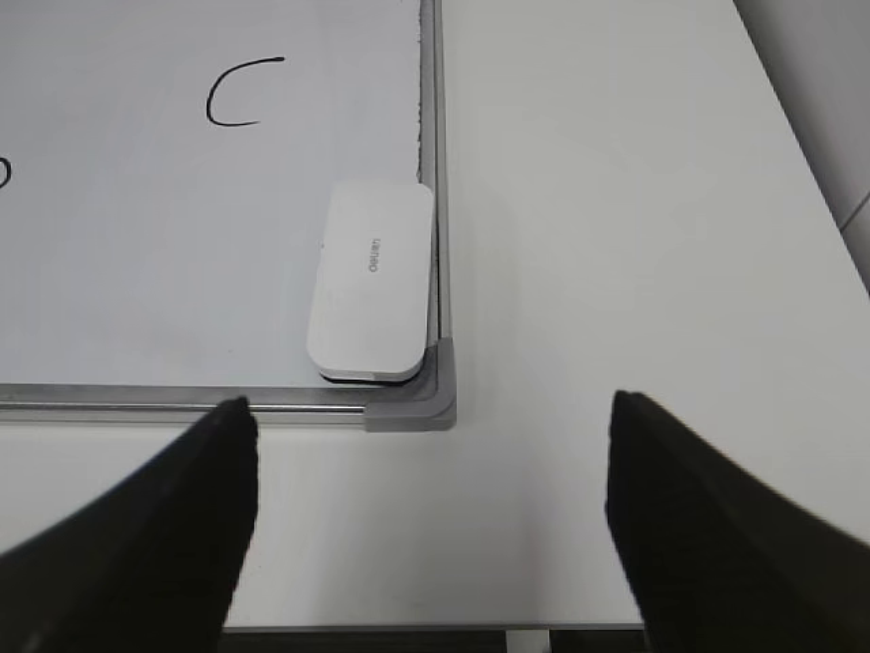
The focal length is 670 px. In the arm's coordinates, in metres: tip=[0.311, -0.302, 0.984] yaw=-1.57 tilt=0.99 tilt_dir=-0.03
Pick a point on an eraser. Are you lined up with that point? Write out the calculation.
Eraser: at (370, 280)
Where the gripper would land if lowered straight down: (399, 610)
Error right in the picture ~ -0.019 m
Error up in the picture ~ 0.166 m
Picture right, in the arm's axes = (cos(yaw), sin(yaw)) = (cos(-1.57), sin(-1.57)) = (0.001, -1.000)
Picture up, in the arm's axes = (-sin(yaw), cos(yaw)) = (1.000, 0.001)
Move = error right * picture right + error up * picture up = -0.019 * (0.001, -1.000) + 0.166 * (1.000, 0.001) = (0.166, 0.019) m
New position = tip + move = (0.311, -0.302) + (0.166, 0.019) = (0.477, -0.283) m
Distance to move = sqrt(0.166**2 + 0.019**2) = 0.167 m
Lined up (within 0.02 m)? 0.167 >= 0.02, so no
